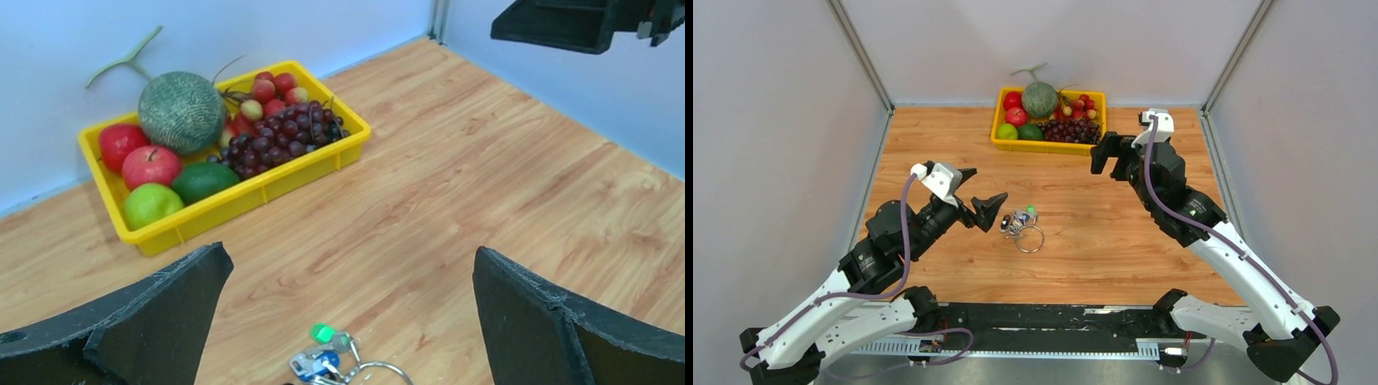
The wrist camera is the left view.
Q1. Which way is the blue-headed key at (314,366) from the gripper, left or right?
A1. left

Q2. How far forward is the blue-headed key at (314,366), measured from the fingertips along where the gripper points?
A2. ~8 cm

